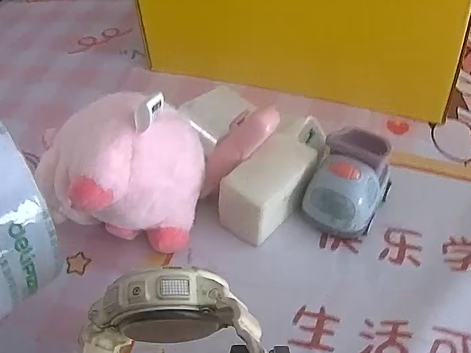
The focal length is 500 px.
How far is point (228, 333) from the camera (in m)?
0.253
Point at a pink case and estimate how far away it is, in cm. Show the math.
Location: (248, 137)
Opposite edges: (204, 176), (274, 107)
Apparent size = √((274 − 204)² + (176 − 107)²) = 98 px
Real size ≈ 5.4 cm
Depth = focal length × real size ÷ apparent size = 500 × 5.4 ÷ 98 = 27.6 cm
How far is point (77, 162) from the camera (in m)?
0.227
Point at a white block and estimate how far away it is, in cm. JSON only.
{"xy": [269, 191], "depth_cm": 26.0}
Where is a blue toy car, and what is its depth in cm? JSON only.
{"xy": [350, 191], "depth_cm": 26.4}
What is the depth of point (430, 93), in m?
0.326
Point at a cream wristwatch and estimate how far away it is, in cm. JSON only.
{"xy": [164, 309], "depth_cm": 14.0}
